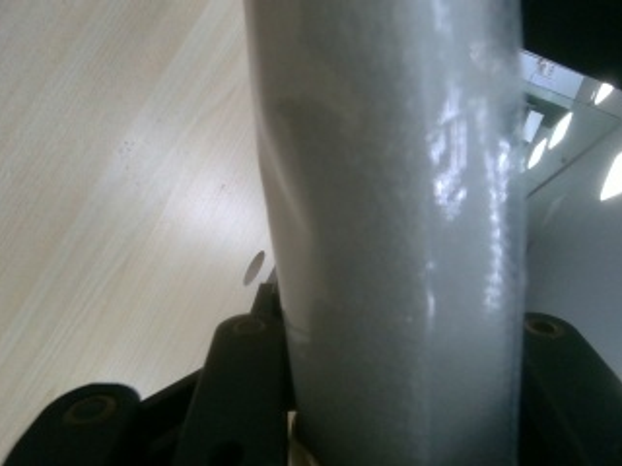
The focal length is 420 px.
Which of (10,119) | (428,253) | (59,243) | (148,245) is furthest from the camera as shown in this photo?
(148,245)

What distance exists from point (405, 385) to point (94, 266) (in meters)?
0.243

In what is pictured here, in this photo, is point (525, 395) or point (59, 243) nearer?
point (525, 395)

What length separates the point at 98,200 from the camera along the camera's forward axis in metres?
0.241

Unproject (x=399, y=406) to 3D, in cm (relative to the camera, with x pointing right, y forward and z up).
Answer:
(1.4, 6.5, -2.7)

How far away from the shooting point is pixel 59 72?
18.5 cm

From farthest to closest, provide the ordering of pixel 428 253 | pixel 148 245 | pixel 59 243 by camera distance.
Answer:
pixel 148 245, pixel 59 243, pixel 428 253

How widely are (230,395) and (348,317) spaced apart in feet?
0.070

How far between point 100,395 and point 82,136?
0.180 meters

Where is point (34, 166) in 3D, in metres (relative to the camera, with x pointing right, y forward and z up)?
(-0.122, 0.193, 0.030)

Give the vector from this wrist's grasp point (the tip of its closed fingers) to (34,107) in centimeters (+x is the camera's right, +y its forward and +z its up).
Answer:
(-13.0, 6.9, 5.9)

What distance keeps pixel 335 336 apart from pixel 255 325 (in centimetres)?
2.3

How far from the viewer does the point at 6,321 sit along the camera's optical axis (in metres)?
0.213

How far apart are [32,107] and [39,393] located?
0.174m

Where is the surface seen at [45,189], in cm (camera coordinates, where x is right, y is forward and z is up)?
(-12.4, 20.4, 2.1)

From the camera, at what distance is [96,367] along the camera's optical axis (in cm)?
30.8

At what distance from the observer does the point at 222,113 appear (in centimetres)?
33.5

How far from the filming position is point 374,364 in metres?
0.064

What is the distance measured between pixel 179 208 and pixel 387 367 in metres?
0.293

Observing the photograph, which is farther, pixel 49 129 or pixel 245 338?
pixel 49 129

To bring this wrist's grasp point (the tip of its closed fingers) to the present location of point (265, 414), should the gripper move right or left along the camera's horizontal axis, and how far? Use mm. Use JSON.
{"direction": "left", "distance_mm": 21}

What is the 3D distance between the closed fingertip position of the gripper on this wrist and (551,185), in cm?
279.2

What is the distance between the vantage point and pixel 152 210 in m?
0.296

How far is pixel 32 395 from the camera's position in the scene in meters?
0.253

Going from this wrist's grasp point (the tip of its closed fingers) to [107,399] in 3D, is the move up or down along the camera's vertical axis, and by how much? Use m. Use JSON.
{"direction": "down", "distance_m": 0.019}

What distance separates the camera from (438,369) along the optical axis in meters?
0.064
